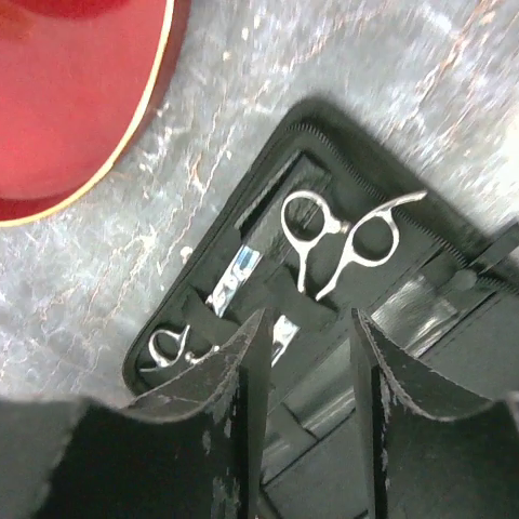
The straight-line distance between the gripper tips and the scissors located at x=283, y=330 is 0.08 meters.
